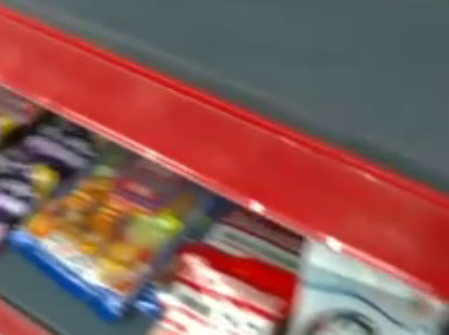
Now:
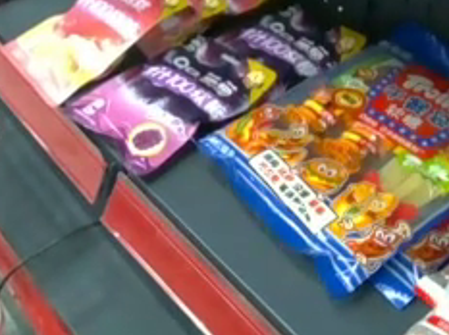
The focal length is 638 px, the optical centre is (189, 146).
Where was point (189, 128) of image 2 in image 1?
[2, 228]
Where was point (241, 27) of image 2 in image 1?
[28, 135]
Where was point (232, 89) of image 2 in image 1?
[25, 189]
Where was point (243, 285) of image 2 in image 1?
[54, 328]
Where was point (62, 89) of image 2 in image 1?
out of view
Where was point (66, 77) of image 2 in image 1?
out of view
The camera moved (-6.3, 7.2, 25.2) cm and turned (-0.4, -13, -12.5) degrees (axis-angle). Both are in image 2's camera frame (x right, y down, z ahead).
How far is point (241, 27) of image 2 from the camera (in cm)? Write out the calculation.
Same point in image 1: (28, 135)
Lens distortion: small
With the camera's turn undone = (28, 135) rotated by (0.4, 13, 12.5) degrees = (181, 113)
Disparity in y = 113 - 27 = 86 px
Pixels from centre = 113 - 146 = -33 px
Depth = (focal length * move down - pixels from centre * move ahead) / disparity = (638 * 7.2 - (-33) * 25.2) / 86 = (4593.6 - (-831.6)) / 86 = 5425.2 / 86 = 63.1 cm
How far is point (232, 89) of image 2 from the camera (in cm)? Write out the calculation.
Same point in image 1: (25, 189)
Lens distortion: small
With the camera's turn undone = (25, 189) rotated by (0.4, 13, 12.5) degrees = (167, 163)
Disparity in y = 163 - 89 = 74 px
Pixels from centre = 163 - 146 = 17 px
Depth = (focal length * move down - pixels from centre * move ahead) / disparity = (638 * 7.2 - 17 * 25.2) / 74 = (4593.6 - 428.4) / 74 = 4165.2 / 74 = 56.3 cm
